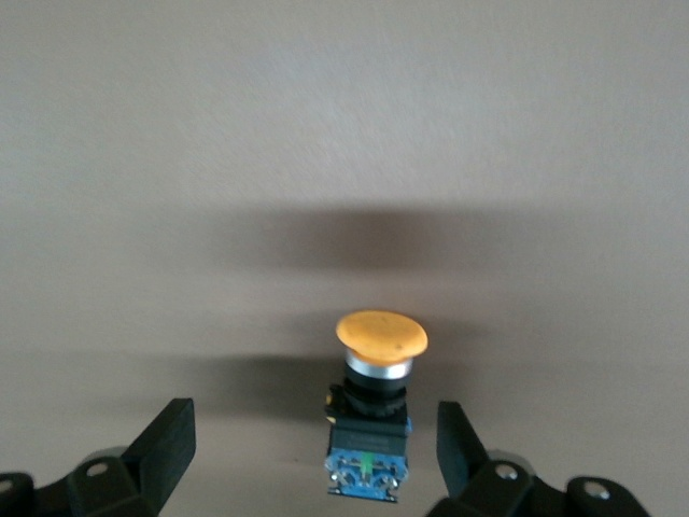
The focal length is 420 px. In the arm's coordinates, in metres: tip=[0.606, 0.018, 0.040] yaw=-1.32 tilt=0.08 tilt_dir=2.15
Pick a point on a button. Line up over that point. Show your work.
Button: at (374, 414)
Going straight down, the gripper lands at: (331, 369)
Gap right in the picture ≈ 0.021 m
Gap up in the picture ≈ -0.010 m
Picture right, in the arm's axes = (cos(yaw), sin(yaw)) = (cos(-1.32), sin(-1.32)) = (0.248, -0.969)
Picture up, in the arm's axes = (-sin(yaw), cos(yaw)) = (0.969, 0.248)
Move = gap right × picture right + gap up × picture up = 0.021 × (0.248, -0.969) + (-0.010) × (0.969, 0.248) = (-0.004, -0.023) m
New position = tip + move = (0.606, 0.018) + (-0.004, -0.023) = (0.602, -0.005) m
Distance to move = √((-0.004)² + (-0.023)²) = 0.023 m
Lined up before the move (within 0.02 m)? 0.023 ≥ 0.02, so no
